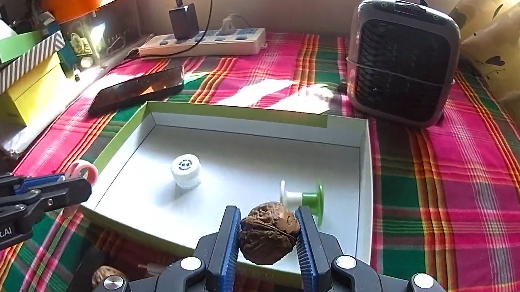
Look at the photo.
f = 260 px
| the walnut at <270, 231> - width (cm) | 2.8 |
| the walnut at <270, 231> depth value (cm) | 10.3 |
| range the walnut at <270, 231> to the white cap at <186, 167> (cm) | 13.8 |
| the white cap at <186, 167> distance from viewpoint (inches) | 8.7 |
